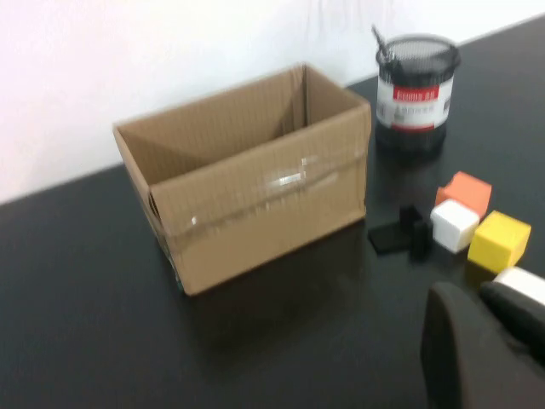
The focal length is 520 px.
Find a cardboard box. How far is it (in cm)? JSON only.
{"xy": [247, 172], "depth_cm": 40.5}
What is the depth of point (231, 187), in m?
0.406
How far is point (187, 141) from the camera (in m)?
0.488
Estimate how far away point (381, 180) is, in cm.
55.5
